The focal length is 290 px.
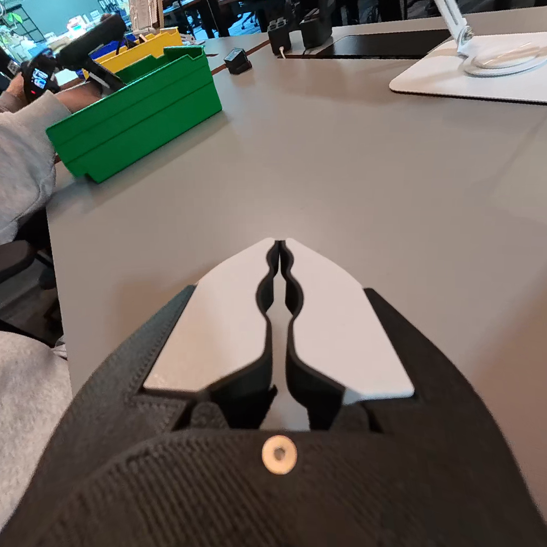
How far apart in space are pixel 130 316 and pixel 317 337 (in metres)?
0.232

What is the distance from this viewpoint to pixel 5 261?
38.5cm

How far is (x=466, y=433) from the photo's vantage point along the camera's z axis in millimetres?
59

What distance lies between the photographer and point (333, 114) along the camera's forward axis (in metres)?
0.383

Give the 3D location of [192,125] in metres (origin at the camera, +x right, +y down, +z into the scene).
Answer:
(-0.150, -0.276, 0.517)

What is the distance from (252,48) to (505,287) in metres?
0.899

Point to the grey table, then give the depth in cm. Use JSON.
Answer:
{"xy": [364, 174], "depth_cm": 28.1}

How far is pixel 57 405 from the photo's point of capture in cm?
28.7

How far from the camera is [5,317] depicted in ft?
5.180

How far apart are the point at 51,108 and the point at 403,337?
1.978 ft

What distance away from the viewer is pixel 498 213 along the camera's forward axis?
0.204 metres

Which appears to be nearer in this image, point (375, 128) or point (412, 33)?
point (375, 128)

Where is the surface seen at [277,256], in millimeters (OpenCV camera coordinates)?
(2, -8, 119)

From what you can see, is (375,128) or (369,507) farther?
(375,128)

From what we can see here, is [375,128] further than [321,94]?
No

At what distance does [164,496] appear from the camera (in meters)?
0.048

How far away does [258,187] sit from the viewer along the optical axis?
0.329 metres

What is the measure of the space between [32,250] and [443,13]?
61.1 cm
